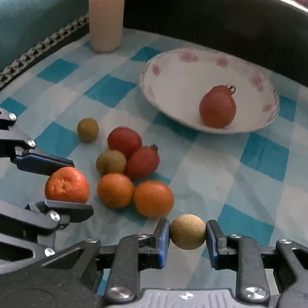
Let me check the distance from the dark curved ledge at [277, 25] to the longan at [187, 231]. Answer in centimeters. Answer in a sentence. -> A string stretched from the dark curved ledge at [277, 25] to the longan at [187, 231] would measure 34.0 centimeters.
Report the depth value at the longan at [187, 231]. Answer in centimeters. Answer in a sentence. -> The camera is separated from the longan at [187, 231] by 13.2 centimeters.
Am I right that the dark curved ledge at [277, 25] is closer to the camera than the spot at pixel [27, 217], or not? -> No.
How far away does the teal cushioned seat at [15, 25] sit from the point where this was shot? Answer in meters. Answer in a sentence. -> The distance between the lens and the teal cushioned seat at [15, 25] is 0.267 meters.
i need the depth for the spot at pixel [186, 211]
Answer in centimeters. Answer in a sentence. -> The z-distance from the camera to the spot at pixel [186, 211] is 20.2 centimeters.
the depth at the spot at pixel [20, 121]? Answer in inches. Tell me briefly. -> The spot at pixel [20, 121] sits 10.5 inches from the camera.
